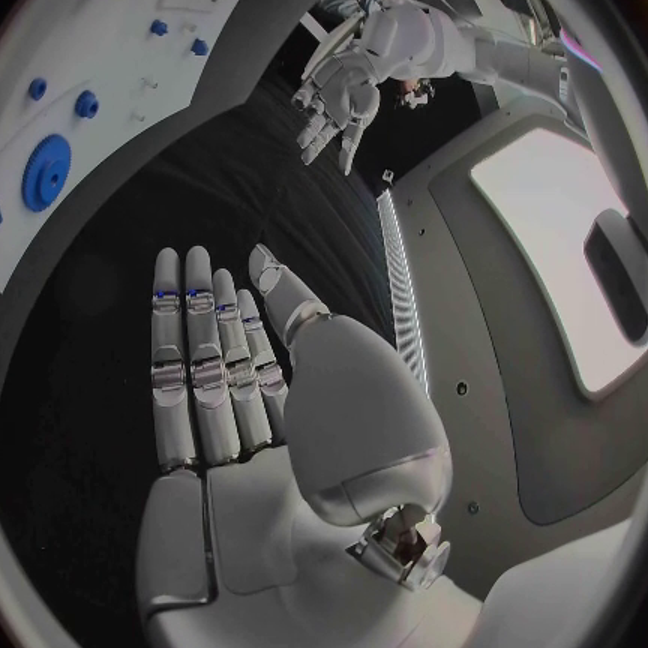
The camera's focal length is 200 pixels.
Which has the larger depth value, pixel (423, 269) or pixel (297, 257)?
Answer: pixel (423, 269)
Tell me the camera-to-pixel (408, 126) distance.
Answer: 239 centimeters
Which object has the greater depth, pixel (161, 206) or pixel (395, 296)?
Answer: pixel (395, 296)
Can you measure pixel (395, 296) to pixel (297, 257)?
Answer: 124 centimeters
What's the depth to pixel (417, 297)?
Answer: 167 centimeters
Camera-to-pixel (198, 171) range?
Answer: 60 centimeters
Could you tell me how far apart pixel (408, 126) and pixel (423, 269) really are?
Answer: 211 centimeters
